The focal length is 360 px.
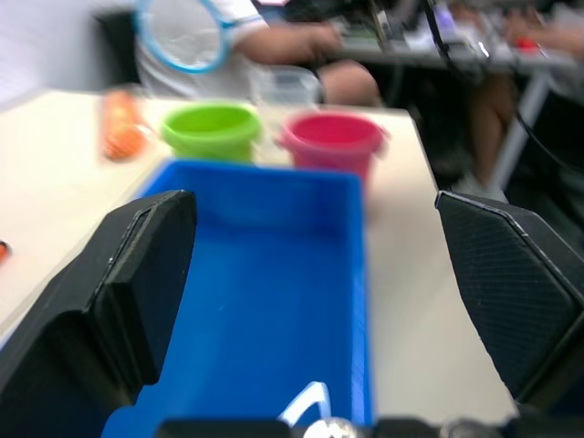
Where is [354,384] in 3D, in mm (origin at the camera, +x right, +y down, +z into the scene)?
(32, 84, 179)

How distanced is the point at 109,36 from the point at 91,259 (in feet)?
3.404

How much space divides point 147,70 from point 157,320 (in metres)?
1.003

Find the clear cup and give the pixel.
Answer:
(287, 87)

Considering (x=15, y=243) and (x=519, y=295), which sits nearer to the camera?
(x=519, y=295)

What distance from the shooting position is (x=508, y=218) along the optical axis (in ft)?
0.232

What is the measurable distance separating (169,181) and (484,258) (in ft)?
0.992

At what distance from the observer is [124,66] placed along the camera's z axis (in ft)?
3.070

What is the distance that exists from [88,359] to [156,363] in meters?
0.014

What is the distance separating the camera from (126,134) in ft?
1.662

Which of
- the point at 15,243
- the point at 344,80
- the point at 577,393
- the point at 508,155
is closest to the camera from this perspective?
the point at 577,393

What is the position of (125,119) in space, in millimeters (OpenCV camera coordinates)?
(-250, -146, 537)

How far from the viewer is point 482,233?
7.7 cm

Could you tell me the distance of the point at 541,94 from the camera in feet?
4.070

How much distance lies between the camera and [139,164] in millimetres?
495

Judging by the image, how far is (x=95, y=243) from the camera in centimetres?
6.4

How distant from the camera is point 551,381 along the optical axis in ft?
0.198

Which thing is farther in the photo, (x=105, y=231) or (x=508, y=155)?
(x=508, y=155)
